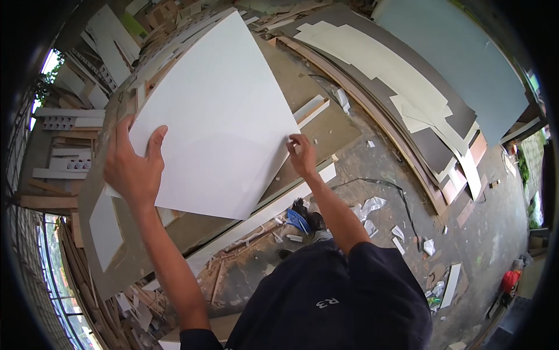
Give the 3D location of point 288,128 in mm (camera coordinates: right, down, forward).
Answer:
(22, -172, 532)

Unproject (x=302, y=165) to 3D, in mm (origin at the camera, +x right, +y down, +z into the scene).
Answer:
(60, -56, 513)

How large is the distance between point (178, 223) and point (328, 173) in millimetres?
1037

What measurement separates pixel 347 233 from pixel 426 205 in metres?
1.312

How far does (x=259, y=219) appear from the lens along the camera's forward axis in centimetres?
135.9

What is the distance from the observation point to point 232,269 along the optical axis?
138.6cm

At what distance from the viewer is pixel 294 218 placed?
135.5 centimetres

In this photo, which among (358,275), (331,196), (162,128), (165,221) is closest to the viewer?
(162,128)

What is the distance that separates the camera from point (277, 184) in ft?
2.124

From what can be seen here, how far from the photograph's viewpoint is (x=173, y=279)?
23.7 centimetres

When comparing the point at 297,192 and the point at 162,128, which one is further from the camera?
the point at 297,192

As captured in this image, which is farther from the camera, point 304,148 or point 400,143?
point 400,143

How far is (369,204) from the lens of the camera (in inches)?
49.52

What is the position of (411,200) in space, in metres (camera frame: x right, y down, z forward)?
(1.070, 0.129, 1.193)

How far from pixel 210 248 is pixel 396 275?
1.405m

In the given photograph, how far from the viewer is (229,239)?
1.347m

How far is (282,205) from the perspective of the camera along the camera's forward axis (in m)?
1.357

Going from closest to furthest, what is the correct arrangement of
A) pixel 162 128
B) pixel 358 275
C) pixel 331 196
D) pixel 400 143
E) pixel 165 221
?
pixel 162 128
pixel 358 275
pixel 331 196
pixel 165 221
pixel 400 143

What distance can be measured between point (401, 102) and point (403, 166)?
59.5cm

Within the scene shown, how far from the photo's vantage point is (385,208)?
123.9 cm

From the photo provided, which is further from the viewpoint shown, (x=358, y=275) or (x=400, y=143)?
(x=400, y=143)

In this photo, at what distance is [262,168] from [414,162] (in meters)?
1.323

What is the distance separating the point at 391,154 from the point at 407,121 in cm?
34.1
